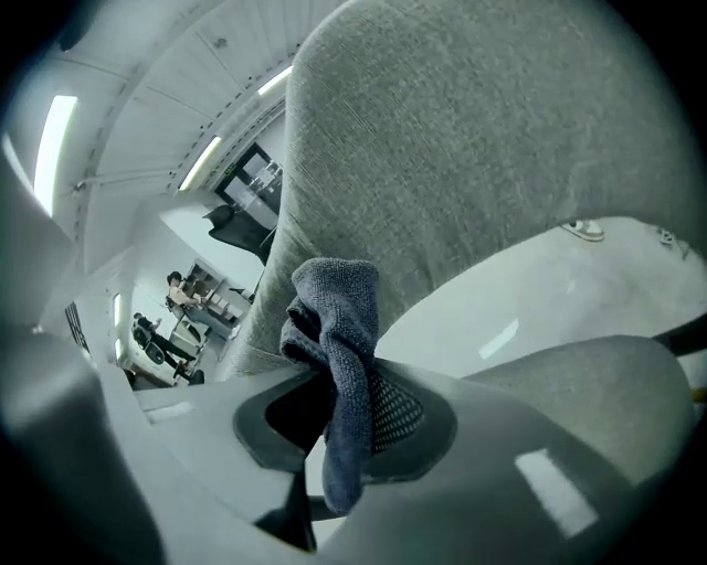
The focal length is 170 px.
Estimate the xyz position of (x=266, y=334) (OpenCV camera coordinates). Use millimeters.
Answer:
(-57, 40, 105)

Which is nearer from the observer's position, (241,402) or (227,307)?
(241,402)

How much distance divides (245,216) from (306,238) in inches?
63.09

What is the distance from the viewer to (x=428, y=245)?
12.6 cm

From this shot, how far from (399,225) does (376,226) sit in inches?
0.71

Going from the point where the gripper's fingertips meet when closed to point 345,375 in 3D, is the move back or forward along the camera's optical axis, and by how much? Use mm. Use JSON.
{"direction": "back", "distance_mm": 30}

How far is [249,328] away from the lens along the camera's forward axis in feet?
0.343

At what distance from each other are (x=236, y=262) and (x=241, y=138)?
2.758 meters

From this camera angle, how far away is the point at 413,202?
11.1cm

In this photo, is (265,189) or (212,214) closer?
(212,214)

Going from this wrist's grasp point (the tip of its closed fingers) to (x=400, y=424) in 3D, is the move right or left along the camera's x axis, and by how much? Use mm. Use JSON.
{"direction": "right", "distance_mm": 31}

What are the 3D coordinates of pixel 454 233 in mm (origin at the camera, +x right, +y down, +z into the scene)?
(84, -35, 119)

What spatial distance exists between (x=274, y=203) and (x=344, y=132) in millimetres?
4568

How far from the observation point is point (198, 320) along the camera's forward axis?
71.29 inches

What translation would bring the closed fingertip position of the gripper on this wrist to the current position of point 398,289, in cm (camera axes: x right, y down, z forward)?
(4.8, -4.2, 3.4)

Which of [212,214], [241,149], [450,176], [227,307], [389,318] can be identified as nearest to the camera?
[450,176]

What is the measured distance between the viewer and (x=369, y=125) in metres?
0.088

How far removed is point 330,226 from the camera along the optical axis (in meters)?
0.112

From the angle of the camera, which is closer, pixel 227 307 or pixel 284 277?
pixel 284 277

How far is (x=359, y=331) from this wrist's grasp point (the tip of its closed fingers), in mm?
35

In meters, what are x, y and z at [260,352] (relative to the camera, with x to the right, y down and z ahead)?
(-0.062, 0.053, 0.102)

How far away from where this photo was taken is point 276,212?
12.954 ft

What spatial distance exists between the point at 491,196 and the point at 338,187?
11.5 cm

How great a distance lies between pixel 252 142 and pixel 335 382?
194.84 inches

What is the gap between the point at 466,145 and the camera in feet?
0.272

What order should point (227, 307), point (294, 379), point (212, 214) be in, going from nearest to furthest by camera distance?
point (294, 379), point (212, 214), point (227, 307)

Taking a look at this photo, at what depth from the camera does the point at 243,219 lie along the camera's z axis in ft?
4.233
